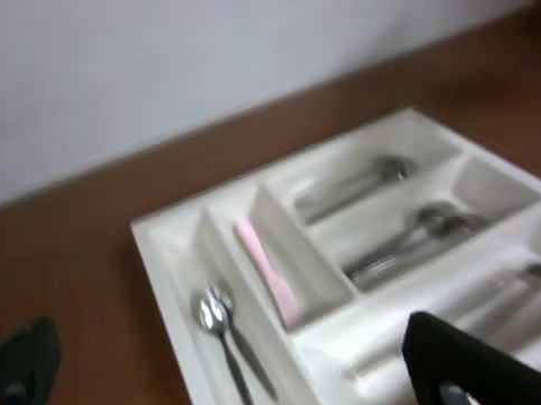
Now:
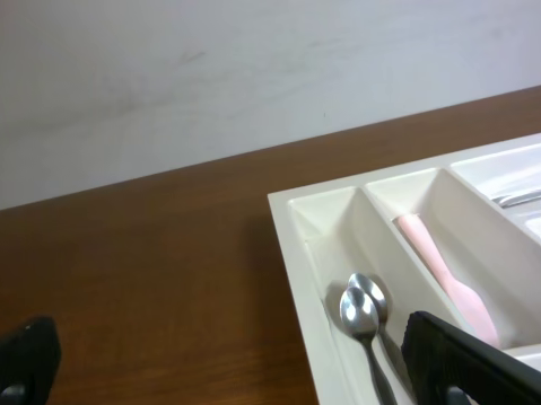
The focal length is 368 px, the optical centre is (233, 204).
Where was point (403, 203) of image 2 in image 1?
[238, 213]
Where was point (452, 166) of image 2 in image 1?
[267, 182]
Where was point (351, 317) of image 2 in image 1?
[209, 322]
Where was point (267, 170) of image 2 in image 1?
[127, 184]
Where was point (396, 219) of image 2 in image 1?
[234, 226]
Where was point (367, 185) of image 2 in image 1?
[209, 206]
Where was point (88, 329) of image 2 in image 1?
out of view
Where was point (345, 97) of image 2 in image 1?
[185, 105]
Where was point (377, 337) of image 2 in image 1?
[228, 331]
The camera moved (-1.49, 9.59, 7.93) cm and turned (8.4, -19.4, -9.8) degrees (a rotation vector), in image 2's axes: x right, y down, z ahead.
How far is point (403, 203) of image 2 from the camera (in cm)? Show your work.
In image 1: (238, 213)
Lens distortion: small
Corrected for the turn = (238, 213) rotated by (-8.4, 19.4, 9.8) degrees = (362, 282)
Disparity in y = 282 − 203 = 79 px
Pixels from centre = 282 − 204 = 78 px
Depth = (focal length × move down − pixels from centre × move ahead) ÷ disparity = (368 × 9.59 − 78 × 7.93) ÷ 79 = (3529.12 − 618.54) ÷ 79 = 2910.58 ÷ 79 = 36.8 cm
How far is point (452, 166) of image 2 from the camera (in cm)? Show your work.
In image 1: (267, 182)
Lens distortion: small
Corrected for the turn = (267, 182) rotated by (-8.4, 19.4, 9.8) degrees = (401, 255)
Disparity in y = 255 − 166 = 89 px
Pixels from centre = 255 − 204 = 51 px
Depth = (focal length × move down − pixels from centre × move ahead) ÷ disparity = (368 × 9.59 − 51 × 7.93) ÷ 89 = (3529.12 − 404.43) ÷ 89 = 3124.69 ÷ 89 = 35.1 cm
